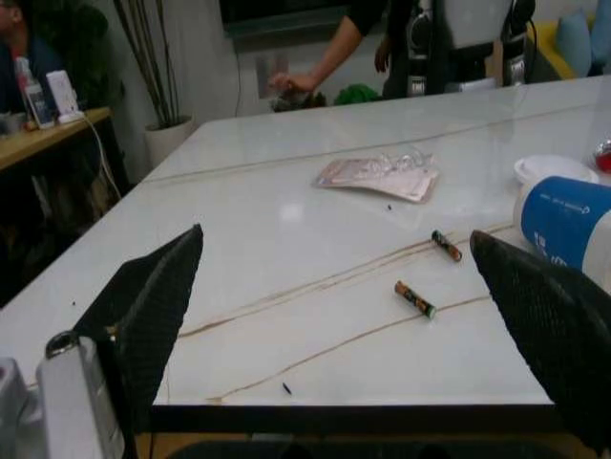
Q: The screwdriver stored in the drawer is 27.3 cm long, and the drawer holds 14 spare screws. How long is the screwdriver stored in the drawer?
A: The screwdriver is 27.3 cm long.
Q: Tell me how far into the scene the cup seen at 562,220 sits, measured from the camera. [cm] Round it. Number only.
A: 27
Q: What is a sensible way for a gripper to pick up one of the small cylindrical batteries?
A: Grip gently across its sides
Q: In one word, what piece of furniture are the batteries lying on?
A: Table
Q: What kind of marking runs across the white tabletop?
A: Thin brown marble-like veins
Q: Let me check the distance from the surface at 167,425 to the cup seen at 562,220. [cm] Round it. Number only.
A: 35
